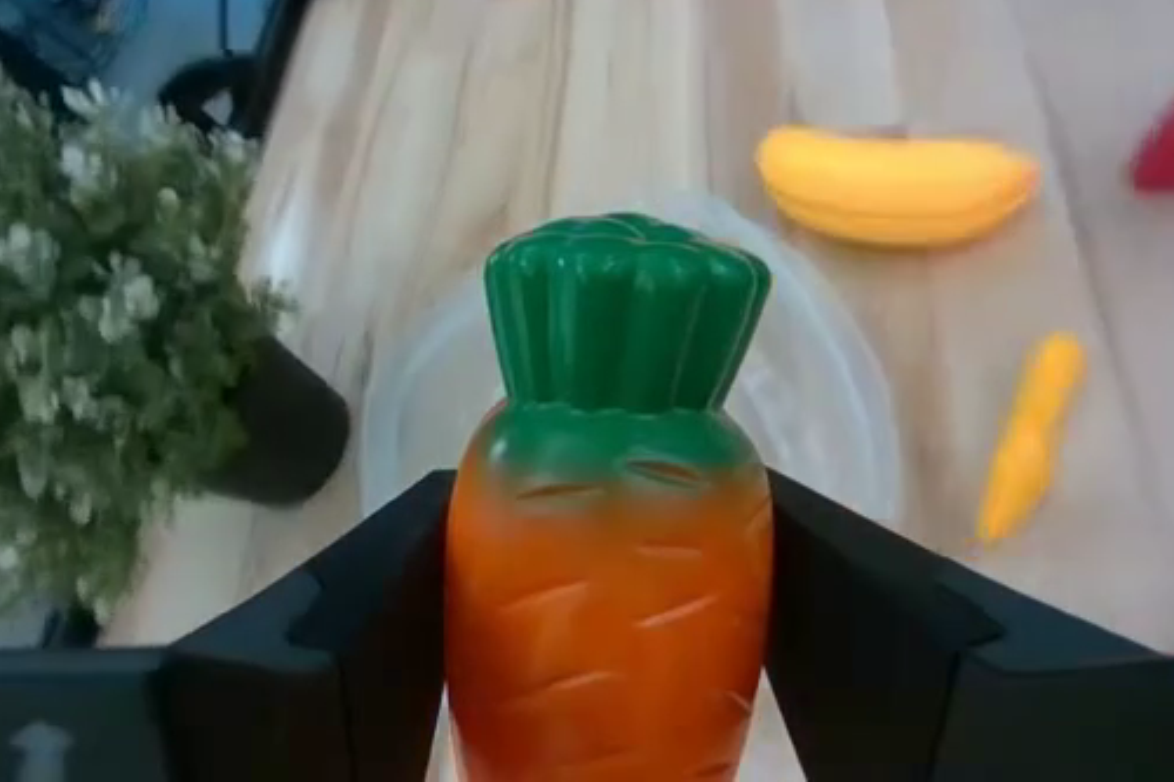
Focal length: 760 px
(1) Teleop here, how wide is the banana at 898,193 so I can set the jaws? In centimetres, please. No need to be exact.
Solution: 4 cm
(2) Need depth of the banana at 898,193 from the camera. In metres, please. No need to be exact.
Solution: 0.26 m
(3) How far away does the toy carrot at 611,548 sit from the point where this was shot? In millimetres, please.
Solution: 78 mm
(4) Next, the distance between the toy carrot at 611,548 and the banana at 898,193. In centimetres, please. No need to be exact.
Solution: 23 cm
